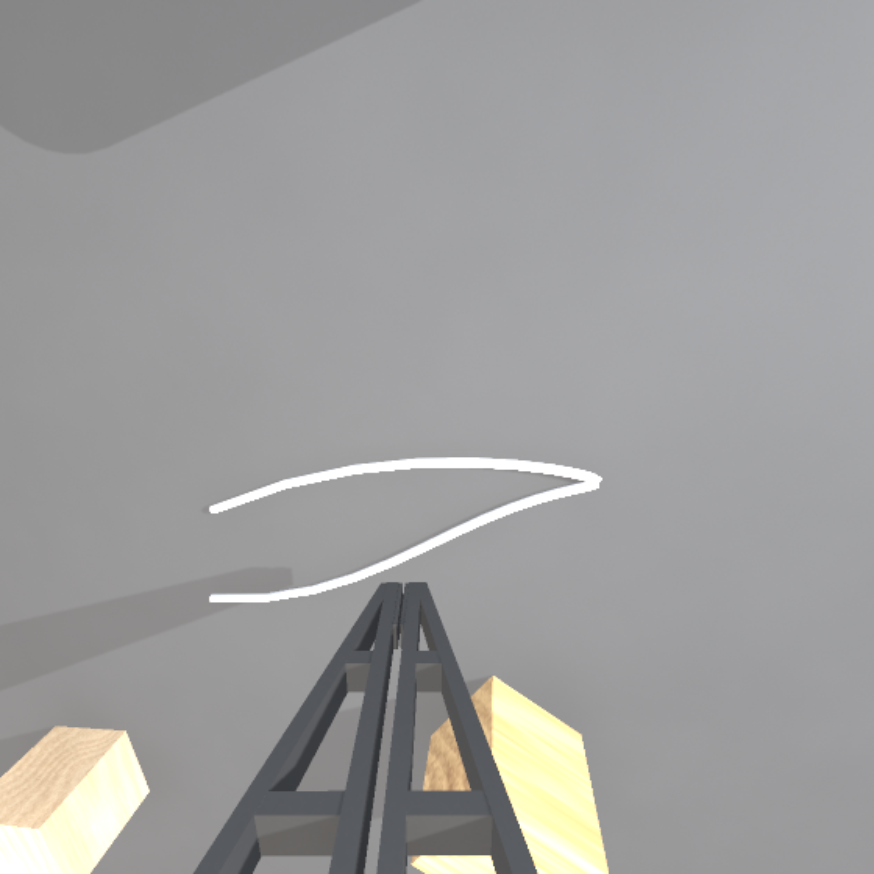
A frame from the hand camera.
### In its own camera frame, must the tool tip rise or drop to point straight at the cube seen at x=67, y=801? Format: JSON
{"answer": "down"}

### In its own camera frame, must the tool tip rise or drop to point straight at the block seen at x=531, y=782? Format: JSON
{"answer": "down"}

### In its own camera frame, must the tool tip rise or drop to point straight at point x=596, y=67? Format: JSON
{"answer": "up"}

